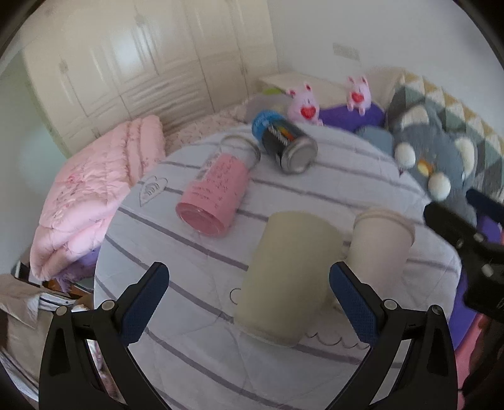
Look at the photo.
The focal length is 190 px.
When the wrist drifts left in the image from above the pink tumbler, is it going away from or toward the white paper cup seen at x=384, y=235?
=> away from
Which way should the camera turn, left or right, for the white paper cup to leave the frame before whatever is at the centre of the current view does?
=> left
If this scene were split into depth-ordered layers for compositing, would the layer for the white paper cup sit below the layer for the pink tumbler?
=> no
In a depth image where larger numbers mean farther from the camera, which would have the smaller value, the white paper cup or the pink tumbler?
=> the white paper cup
